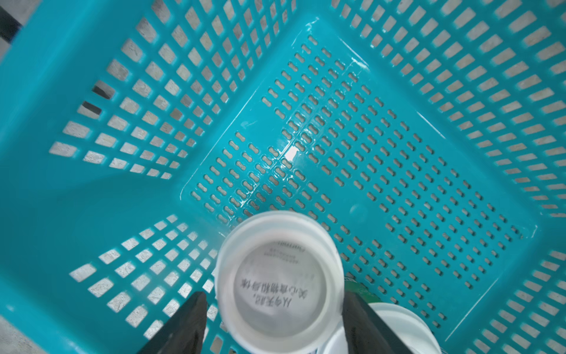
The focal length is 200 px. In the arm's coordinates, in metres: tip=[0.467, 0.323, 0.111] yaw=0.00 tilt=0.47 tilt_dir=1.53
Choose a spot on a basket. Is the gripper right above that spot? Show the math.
Basket: pixel (378, 116)
Spot straight below the gripper: (276, 299)
Error right in the picture ≈ 0.094 m
Error up in the picture ≈ 0.112 m
Picture right, in the arm's axes = (cos(yaw), sin(yaw)) = (cos(0.00), sin(0.00)) = (1.000, 0.000)
Picture up, in the arm's axes = (-sin(yaw), cos(yaw)) = (0.000, 1.000)
Move = error right × picture right + error up × picture up = 0.094 × (1.000, 0.000) + 0.112 × (0.000, 1.000) = (0.094, 0.112) m
Goal = tip + move = (0.467, 0.323) + (0.094, 0.112) = (0.561, 0.435) m
Distance to move = √(0.094² + 0.112²) = 0.146 m
Lined up (within 0.02 m)? 0.146 ≥ 0.02, so no
